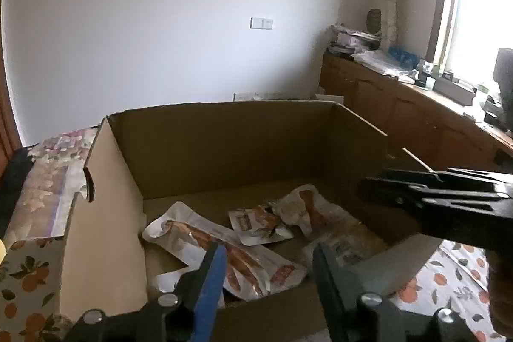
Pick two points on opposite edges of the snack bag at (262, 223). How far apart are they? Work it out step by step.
Physical span: about 5.8 cm
Edges: (234, 230), (281, 220)
Span in pixels = sqrt((281 - 234)^2 + (230 - 220)^2) = 48 px
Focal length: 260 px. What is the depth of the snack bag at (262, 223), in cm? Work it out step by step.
Distance = focal length * physical span / span in pixels = 260 * 5.8 / 48 = 31.4 cm
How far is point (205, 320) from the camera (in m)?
0.079
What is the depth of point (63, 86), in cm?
130.9
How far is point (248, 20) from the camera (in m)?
1.629
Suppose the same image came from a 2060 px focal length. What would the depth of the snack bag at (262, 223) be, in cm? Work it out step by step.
Distance = focal length * physical span / span in pixels = 2060 * 5.8 / 48 = 248.9 cm
